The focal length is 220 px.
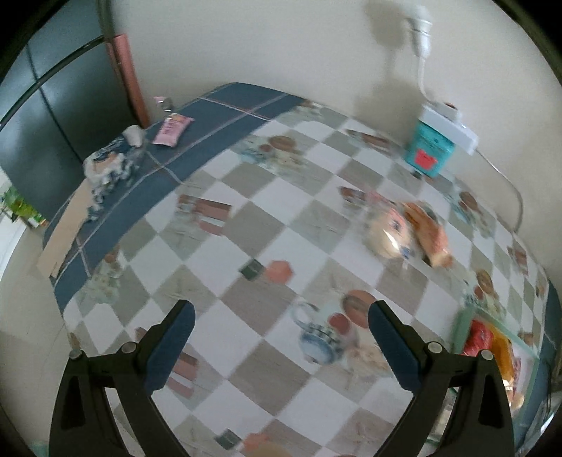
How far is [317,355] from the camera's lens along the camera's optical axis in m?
0.201

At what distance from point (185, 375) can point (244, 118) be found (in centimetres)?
46.6

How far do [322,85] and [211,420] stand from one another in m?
0.628

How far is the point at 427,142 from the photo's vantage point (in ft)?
0.917

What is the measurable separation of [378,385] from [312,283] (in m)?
0.145

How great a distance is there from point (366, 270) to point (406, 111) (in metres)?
0.344

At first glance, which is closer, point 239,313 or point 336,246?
point 239,313

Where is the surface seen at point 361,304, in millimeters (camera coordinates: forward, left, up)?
(227, -93, -71)

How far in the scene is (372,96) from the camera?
0.349 m

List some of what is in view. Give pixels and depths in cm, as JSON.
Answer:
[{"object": "round pale wrapped bun", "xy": [388, 234], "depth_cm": 21.8}, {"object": "checkered tabletop", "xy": [246, 218], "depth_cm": 28.1}]

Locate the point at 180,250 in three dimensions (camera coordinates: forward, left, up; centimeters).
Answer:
(25.8, 12.8, -1.1)

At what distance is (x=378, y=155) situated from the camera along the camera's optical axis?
35.2 cm

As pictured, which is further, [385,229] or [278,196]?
[278,196]

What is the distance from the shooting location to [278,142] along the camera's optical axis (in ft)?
1.180

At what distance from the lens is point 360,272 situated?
0.802 feet

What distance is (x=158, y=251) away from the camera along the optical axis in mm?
257

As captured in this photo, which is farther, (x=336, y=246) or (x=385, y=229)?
(x=336, y=246)

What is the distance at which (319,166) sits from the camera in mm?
329
